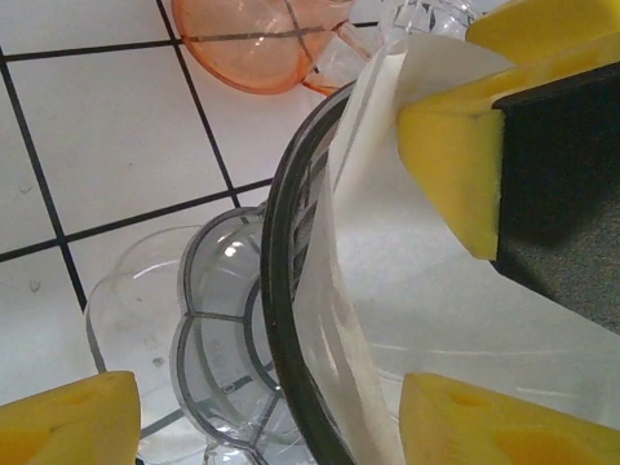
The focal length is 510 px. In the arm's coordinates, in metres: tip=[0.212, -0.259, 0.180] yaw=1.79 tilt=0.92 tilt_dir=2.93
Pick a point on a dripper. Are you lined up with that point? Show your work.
Dripper: at (315, 354)
Spot straight below the gripper: (268, 396)
Gap right in the picture ≈ 0.006 m
Gap up in the picture ≈ 0.007 m
Picture right, in the arm's axes = (cos(yaw), sin(yaw)) = (cos(1.79), sin(1.79)) = (-0.217, 0.976)
Picture up, in the arm's axes = (-sin(yaw), cos(yaw)) = (-0.976, -0.217)
Move = gap right × picture right + gap up × picture up = 0.006 × (-0.217, 0.976) + 0.007 × (-0.976, -0.217) = (-0.008, 0.004) m
Target = tip + move = (0.212, -0.259) + (-0.008, 0.004) = (0.204, -0.255) m
Distance to move = √((-0.008)² + 0.004²) = 0.009 m
Lined up (within 0.02 m)? 0.009 < 0.02, so yes
